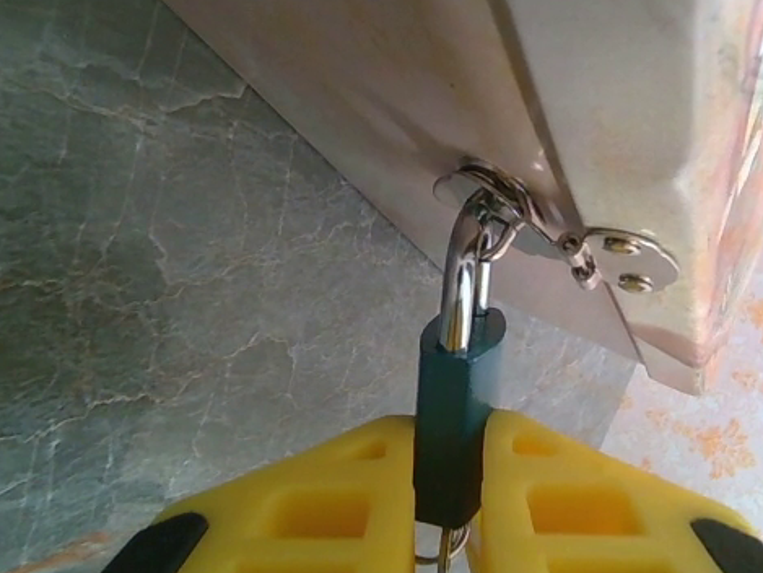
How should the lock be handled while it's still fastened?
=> Grip the body gently; don't yank it.
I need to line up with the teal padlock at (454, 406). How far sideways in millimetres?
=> right 1
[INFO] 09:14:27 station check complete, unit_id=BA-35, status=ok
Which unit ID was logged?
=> The logged unit ID is BA-35.
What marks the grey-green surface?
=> Pale, marble-like veins
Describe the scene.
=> A yellow gripper holds a dark teal padlock whose shiny shackle hangs from a metal hasp. The hasp is fixed to a pale box or cabinet that rests against a grey-green veined surface. A light area with orange patterns shows at the right.
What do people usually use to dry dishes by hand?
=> A tea towel
